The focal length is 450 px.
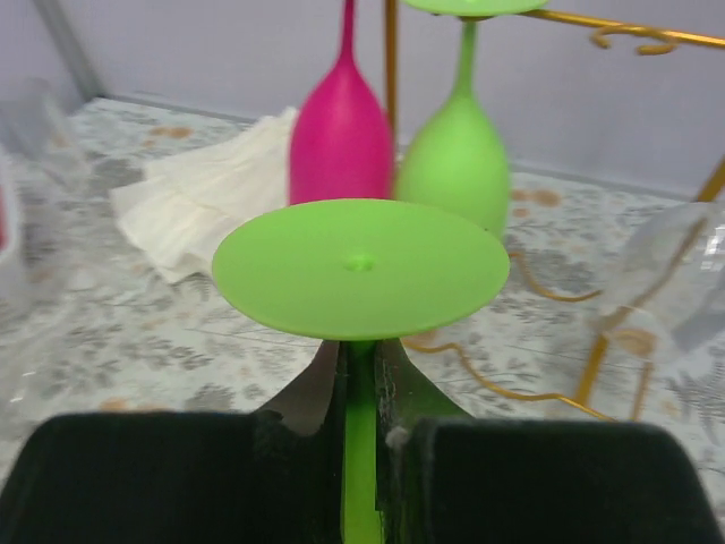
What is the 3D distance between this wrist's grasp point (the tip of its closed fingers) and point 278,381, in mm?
325

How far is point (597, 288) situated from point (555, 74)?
0.30 metres

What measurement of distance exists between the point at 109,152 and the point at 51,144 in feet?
0.94

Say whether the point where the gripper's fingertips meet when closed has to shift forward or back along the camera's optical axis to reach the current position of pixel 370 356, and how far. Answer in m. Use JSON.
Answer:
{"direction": "back", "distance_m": 0.029}

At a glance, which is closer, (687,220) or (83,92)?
(687,220)

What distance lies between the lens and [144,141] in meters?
0.74

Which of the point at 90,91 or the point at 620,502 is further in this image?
the point at 90,91

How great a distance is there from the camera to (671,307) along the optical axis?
0.25m

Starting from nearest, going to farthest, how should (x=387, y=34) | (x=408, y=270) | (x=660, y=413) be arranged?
(x=408, y=270) < (x=387, y=34) < (x=660, y=413)

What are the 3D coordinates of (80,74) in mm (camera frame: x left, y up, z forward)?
(548, 389, 841)

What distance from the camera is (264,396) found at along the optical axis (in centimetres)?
43.8

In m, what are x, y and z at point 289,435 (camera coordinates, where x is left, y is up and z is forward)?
(0.007, -0.015, 0.041)

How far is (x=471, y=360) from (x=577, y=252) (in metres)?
0.23

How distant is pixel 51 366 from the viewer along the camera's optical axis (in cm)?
46.1

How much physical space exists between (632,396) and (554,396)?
0.366 ft

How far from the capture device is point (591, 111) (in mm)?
623

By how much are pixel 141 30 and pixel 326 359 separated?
0.87 m

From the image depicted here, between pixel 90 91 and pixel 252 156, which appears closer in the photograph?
pixel 252 156

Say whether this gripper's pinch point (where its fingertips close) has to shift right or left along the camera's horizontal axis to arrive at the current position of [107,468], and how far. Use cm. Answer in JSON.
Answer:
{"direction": "left", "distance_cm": 1.8}

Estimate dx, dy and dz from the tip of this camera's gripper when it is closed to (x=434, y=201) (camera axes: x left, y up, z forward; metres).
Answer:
(-0.042, 0.065, 0.123)

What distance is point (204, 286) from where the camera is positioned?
21.01 inches

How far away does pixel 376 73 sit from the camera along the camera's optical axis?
680mm

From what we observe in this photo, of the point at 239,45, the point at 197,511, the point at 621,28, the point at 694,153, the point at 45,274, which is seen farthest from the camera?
the point at 239,45

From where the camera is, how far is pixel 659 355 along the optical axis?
0.27 m

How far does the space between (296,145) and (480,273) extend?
0.24 meters

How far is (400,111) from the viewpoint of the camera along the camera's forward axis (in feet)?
2.35

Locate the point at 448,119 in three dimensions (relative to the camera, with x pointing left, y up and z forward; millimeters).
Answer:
(-48, 92, 260)
